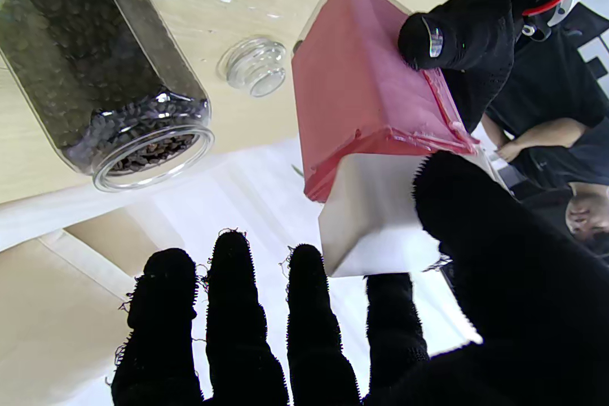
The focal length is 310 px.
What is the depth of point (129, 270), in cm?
48.8
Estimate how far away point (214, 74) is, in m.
0.43
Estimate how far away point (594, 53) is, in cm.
313.0
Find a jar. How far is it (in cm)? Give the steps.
Location: (117, 97)
Edge pixels: (36, 115), (173, 39)
Size in the image = sqrt((173 - 36)^2 + (115 - 39)^2) = 157 px
Actual size: about 10.9 cm
Depth = focal length * actual size / size in the image = 310 * 10.9 / 157 = 21.5 cm
